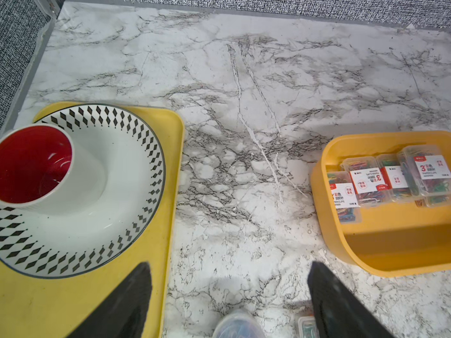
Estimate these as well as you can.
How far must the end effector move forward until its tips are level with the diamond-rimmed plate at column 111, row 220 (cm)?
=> 14.4 cm
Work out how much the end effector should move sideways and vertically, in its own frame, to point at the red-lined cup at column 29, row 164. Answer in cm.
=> 22.3 cm to the left and 3.4 cm down
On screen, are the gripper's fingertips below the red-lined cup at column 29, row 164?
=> yes
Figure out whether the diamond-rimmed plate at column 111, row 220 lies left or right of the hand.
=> left
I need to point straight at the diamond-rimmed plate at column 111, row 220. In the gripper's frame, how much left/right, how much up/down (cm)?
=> 14.7 cm to the left and 11.0 cm down
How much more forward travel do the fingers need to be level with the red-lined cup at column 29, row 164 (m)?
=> 0.148 m
